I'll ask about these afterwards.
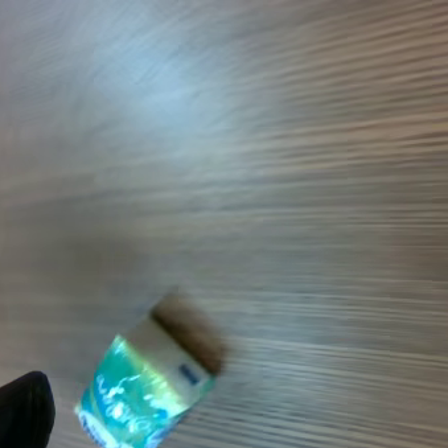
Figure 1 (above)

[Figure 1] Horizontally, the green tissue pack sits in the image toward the left.
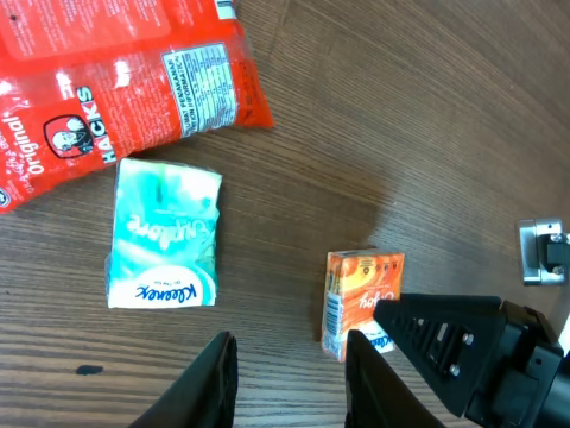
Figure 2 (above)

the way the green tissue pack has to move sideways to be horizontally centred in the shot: right.
